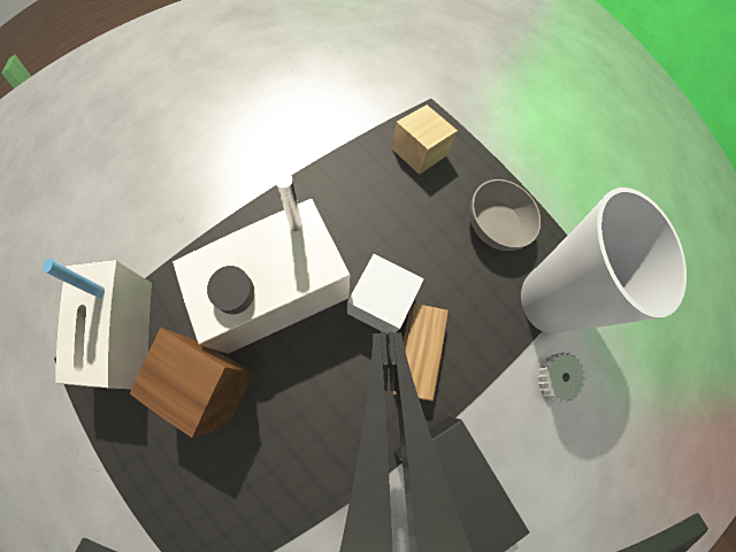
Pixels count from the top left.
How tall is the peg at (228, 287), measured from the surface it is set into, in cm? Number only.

1.1

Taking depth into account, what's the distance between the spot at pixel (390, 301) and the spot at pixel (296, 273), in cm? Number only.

6.0

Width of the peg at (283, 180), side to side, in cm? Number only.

0.8

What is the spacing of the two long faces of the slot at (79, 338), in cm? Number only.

1.0

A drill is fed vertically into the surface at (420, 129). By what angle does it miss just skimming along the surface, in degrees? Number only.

90

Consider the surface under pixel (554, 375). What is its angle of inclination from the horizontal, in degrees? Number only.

0

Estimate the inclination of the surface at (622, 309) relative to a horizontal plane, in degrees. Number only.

84

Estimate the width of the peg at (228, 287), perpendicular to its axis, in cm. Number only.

2.5

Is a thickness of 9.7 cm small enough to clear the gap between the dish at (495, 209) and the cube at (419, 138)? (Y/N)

N

